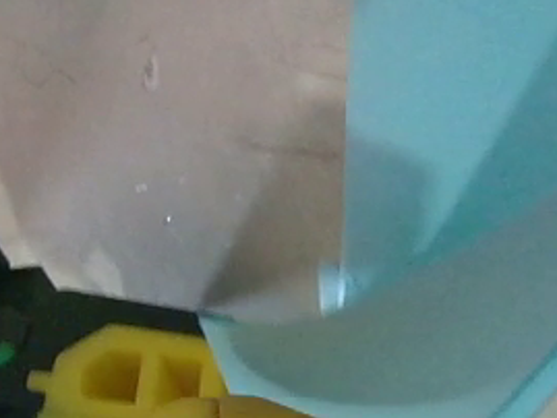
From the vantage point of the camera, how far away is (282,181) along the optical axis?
156mm

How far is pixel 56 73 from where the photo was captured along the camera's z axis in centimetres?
21.4

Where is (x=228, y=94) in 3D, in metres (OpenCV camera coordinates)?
(-0.010, -0.023, 0.160)

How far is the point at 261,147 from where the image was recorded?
0.16 m

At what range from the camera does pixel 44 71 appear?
0.22 m

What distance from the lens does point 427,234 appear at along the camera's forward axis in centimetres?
12.8

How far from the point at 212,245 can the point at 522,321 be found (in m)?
0.08

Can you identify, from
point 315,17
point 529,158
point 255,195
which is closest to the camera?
point 529,158

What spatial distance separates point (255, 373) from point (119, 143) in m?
0.08

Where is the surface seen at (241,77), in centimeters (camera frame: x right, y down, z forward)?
(-0.7, -2.6, 15.6)

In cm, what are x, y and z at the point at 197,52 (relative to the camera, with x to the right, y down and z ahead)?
(-1.7, -3.2, 16.4)

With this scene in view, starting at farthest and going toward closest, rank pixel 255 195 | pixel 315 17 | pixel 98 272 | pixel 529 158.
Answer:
pixel 98 272, pixel 255 195, pixel 315 17, pixel 529 158

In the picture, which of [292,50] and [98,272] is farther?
[98,272]

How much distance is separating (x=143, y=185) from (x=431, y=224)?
8.9cm

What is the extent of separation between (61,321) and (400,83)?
0.247ft

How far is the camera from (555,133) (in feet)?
0.34

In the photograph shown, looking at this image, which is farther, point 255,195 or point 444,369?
point 255,195

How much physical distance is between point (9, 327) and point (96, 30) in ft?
0.26

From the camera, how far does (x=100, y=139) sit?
0.674ft

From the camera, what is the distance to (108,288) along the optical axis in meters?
0.23

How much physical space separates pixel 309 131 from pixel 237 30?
2.5 centimetres

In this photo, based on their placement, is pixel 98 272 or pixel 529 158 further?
pixel 98 272

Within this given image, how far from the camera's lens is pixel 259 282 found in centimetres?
17.1
